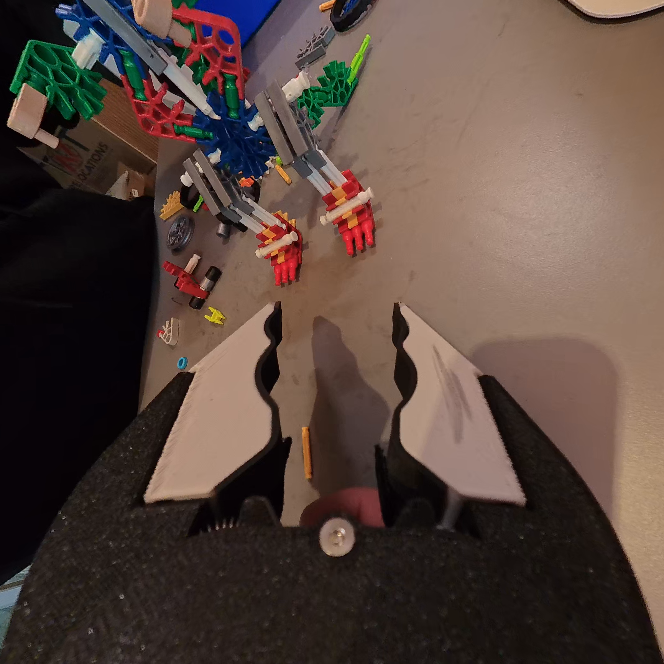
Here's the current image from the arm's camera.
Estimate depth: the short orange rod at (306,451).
16.0 cm
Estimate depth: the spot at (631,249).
10.7 cm
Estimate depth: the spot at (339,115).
22.2 cm
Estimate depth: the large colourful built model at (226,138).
14.6 cm
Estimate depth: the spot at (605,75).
12.7 cm
